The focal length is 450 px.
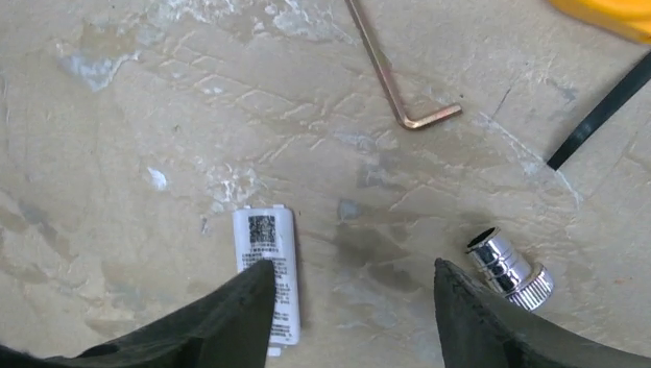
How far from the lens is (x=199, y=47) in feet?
0.55

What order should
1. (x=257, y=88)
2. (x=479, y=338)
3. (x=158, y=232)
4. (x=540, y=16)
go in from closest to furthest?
1. (x=479, y=338)
2. (x=540, y=16)
3. (x=257, y=88)
4. (x=158, y=232)

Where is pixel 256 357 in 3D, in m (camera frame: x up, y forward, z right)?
(-0.045, 0.118, -0.018)

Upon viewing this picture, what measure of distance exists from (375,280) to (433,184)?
46 mm

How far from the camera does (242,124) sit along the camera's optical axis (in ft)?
0.56

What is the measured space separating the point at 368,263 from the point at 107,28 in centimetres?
13.1

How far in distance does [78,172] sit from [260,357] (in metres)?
0.12

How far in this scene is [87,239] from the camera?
0.649ft

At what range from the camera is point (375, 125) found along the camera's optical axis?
16.3 cm

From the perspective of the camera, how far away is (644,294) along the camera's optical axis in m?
0.16

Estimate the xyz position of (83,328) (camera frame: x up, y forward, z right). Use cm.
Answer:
(-6.6, 21.1, -10.9)

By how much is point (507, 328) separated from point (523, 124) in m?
0.09

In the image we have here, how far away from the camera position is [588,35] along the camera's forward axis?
0.465 feet

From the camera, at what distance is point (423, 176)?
164 millimetres

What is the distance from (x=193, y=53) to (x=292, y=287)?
9.6cm

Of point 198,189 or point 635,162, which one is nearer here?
point 635,162

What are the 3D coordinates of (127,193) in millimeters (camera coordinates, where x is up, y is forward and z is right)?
(-4, 188, -79)

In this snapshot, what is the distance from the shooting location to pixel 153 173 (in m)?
0.18

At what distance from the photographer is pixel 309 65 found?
0.16 m

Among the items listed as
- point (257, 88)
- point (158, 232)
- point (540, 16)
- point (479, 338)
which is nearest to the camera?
point (479, 338)

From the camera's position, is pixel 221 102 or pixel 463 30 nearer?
pixel 463 30

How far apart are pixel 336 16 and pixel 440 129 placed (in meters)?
0.05

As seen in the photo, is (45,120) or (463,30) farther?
(45,120)
